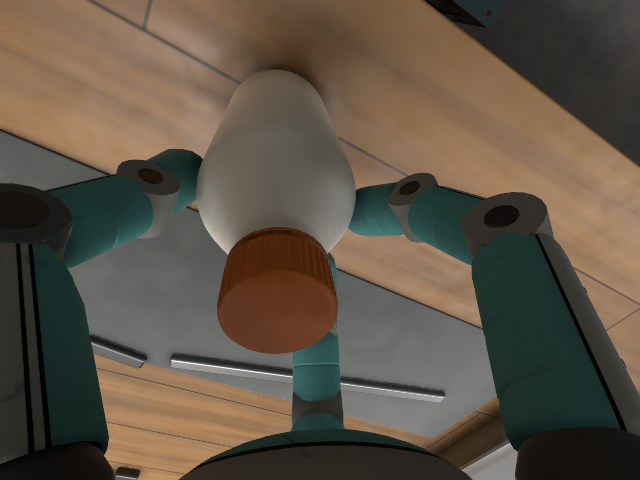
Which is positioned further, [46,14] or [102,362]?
[102,362]

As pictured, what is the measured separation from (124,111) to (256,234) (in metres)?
0.20

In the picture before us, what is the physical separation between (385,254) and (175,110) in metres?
0.20

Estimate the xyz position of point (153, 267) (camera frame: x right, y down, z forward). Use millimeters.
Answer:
(-149, 25, 308)

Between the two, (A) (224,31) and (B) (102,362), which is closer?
(A) (224,31)

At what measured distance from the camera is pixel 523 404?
6.1 centimetres

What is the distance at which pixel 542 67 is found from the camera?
1025 millimetres

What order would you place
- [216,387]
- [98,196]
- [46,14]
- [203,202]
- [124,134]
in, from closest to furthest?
[98,196], [203,202], [46,14], [124,134], [216,387]

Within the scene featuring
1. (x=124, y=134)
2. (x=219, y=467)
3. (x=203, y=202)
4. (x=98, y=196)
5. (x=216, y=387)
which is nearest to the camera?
(x=219, y=467)

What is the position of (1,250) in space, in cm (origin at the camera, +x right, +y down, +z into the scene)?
(-6.5, 0.2, 7.0)

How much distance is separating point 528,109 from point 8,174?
37.7 centimetres

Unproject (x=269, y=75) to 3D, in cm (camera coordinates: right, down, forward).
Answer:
(-2.9, -9.4, 19.8)

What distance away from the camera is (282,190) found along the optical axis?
0.11 m

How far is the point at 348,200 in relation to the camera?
0.13 meters

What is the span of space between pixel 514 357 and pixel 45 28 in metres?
0.28

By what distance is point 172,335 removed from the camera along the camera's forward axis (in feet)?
1.19

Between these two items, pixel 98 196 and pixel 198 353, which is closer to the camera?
pixel 98 196

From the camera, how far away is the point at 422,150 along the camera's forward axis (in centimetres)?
25.7

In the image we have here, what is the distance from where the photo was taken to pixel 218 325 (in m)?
0.36

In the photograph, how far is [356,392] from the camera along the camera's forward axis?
439 millimetres

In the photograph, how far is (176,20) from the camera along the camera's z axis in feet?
0.67

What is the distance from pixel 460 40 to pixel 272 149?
0.564 feet

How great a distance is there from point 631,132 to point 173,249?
1.49 meters
